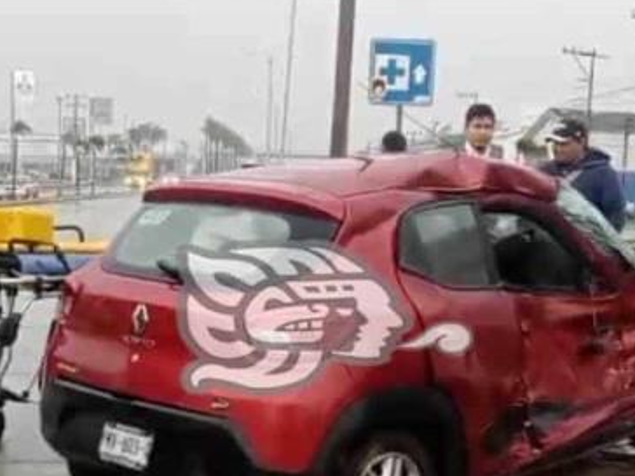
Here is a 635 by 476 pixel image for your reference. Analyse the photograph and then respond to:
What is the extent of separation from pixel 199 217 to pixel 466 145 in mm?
4172

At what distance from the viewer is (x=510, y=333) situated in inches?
210

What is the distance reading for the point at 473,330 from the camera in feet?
16.8

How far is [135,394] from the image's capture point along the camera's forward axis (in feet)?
15.7

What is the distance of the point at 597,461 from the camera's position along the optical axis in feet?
22.1

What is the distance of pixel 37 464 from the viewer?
659cm

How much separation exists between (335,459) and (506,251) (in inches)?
59.6

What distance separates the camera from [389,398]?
4677 mm

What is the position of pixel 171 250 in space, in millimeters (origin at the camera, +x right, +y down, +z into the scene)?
(-594, 51, 5127)

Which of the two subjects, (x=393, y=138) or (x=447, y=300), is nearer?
(x=447, y=300)

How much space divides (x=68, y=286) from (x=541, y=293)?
6.84 feet

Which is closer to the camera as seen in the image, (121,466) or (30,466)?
(121,466)

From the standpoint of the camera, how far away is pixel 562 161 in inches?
320

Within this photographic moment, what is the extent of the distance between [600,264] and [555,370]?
2.22 feet

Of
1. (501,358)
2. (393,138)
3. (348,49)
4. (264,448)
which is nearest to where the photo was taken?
(264,448)

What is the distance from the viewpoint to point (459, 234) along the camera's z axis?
535cm

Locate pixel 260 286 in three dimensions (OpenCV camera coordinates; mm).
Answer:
(-211, 182, 4667)

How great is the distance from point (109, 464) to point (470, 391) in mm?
1477

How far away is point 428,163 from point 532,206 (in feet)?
2.10

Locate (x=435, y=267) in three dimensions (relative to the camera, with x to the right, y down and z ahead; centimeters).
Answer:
(48, 12, 514)

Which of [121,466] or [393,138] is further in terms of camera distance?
[393,138]

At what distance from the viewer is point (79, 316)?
511 cm

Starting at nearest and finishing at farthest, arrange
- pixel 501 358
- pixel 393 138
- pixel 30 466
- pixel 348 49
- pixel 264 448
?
pixel 264 448
pixel 501 358
pixel 30 466
pixel 393 138
pixel 348 49
